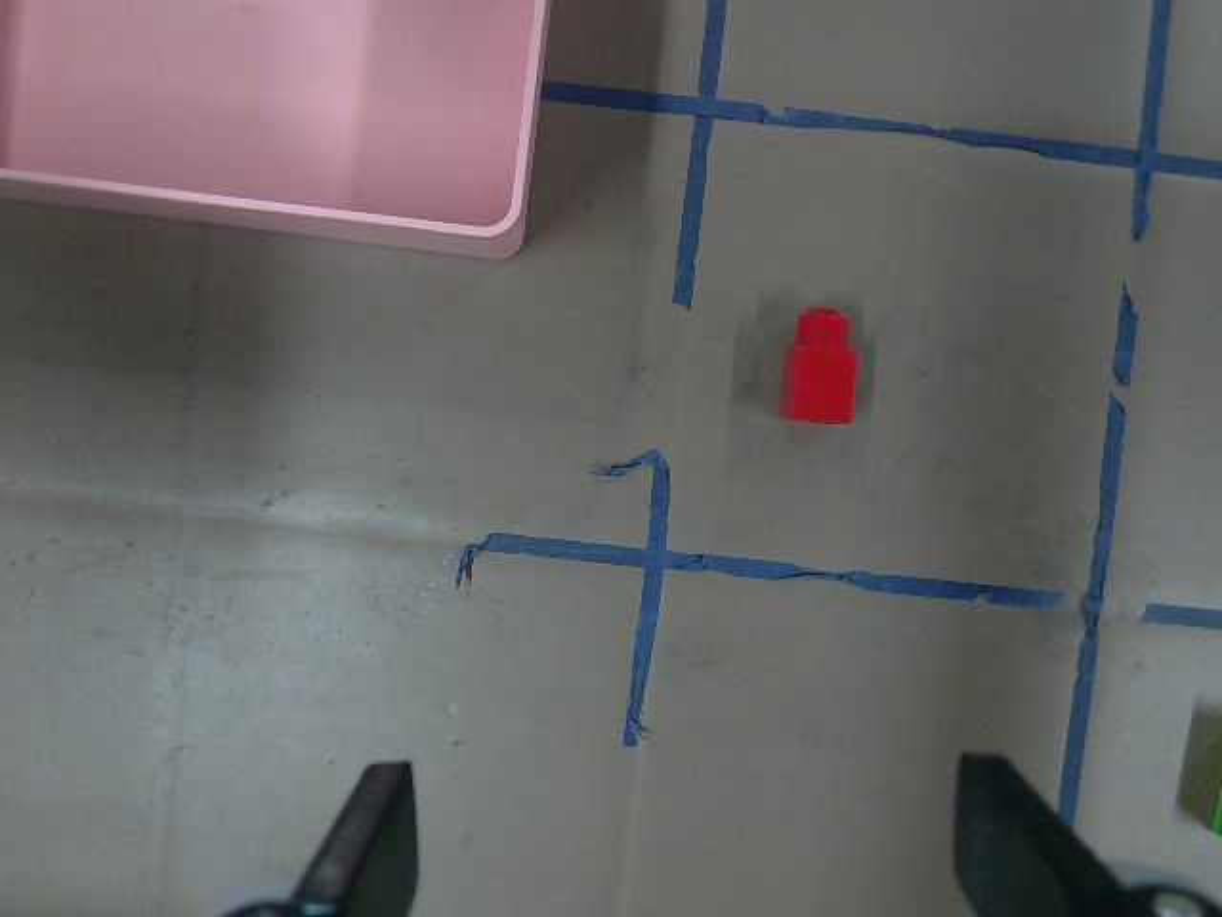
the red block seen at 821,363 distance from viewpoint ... 44 centimetres.
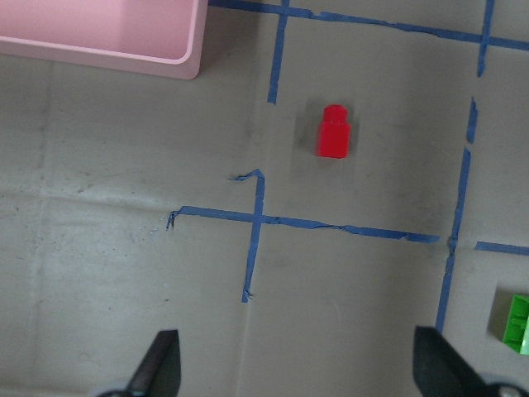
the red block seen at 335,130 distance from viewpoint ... 42 centimetres.
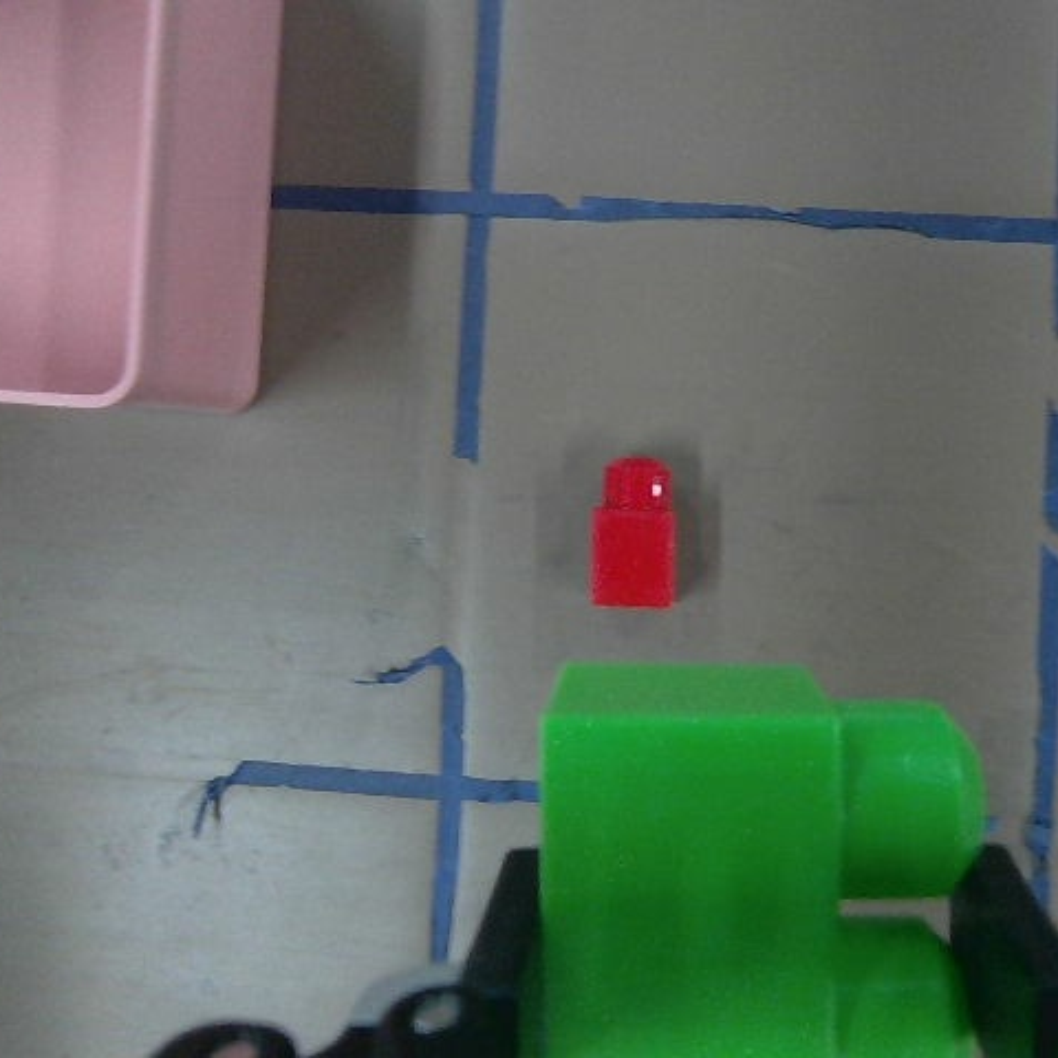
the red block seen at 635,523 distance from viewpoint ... 40 centimetres.
